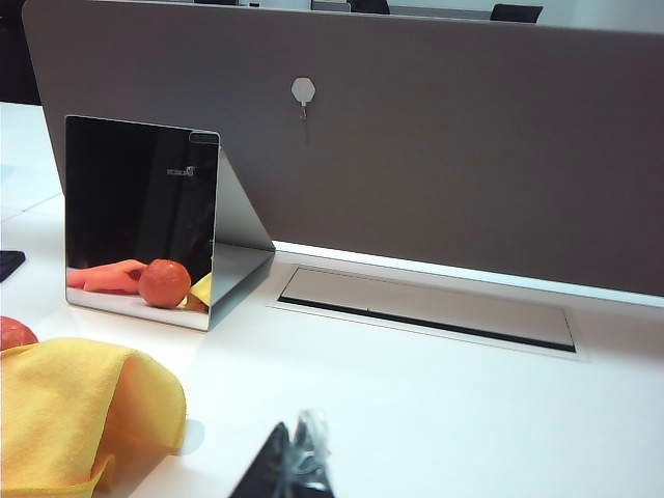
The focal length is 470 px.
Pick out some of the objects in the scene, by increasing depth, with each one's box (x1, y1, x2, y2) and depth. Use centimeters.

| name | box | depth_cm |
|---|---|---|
| yellow cloth | [0, 338, 186, 498] | 34.0 |
| red fruit | [0, 316, 38, 351] | 44.2 |
| silver mirror | [65, 116, 274, 330] | 54.8 |
| red fruit | [138, 259, 191, 308] | 55.7 |
| gray desk divider | [24, 0, 664, 296] | 59.0 |
| black phone | [0, 250, 26, 282] | 65.9 |

